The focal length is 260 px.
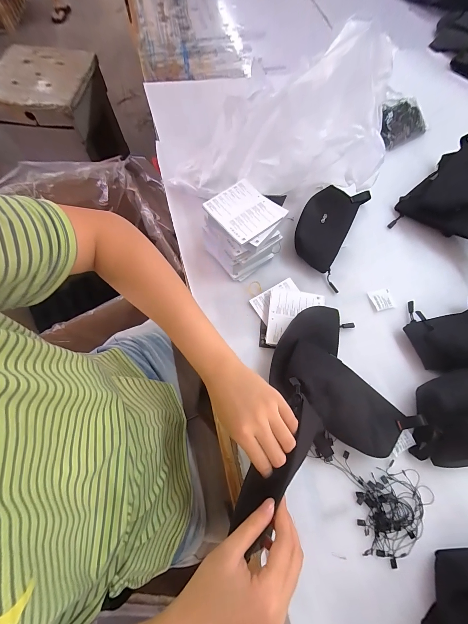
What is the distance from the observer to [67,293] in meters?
1.19

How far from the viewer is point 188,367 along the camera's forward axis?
1.668 ft

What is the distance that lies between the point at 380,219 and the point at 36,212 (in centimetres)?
57.6

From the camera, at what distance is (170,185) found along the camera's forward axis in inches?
23.05

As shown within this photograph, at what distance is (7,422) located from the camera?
209 mm

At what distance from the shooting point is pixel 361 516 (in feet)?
1.08

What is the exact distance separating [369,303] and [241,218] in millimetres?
271

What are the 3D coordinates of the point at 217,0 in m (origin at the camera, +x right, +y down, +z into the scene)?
(-0.048, -1.031, 0.974)

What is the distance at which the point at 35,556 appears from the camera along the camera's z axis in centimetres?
20.0

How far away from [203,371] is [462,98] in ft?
3.22

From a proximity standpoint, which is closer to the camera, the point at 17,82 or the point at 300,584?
the point at 300,584

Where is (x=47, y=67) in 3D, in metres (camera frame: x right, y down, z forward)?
(-0.793, -1.041, 1.275)

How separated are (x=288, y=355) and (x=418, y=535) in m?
0.29

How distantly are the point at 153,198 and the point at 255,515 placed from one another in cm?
90.8

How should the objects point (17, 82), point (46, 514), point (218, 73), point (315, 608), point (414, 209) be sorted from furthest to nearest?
point (17, 82), point (218, 73), point (414, 209), point (315, 608), point (46, 514)

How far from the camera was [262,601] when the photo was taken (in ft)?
0.61

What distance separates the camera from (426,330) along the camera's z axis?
412 millimetres

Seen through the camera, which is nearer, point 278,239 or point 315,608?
point 315,608

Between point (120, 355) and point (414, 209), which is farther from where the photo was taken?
point (414, 209)

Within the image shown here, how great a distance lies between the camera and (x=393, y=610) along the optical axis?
11.15 inches

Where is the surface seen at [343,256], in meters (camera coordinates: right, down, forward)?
(0.210, -0.103, 0.502)

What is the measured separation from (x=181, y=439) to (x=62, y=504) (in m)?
0.19

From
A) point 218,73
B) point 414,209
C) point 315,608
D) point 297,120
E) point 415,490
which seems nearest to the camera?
point 315,608
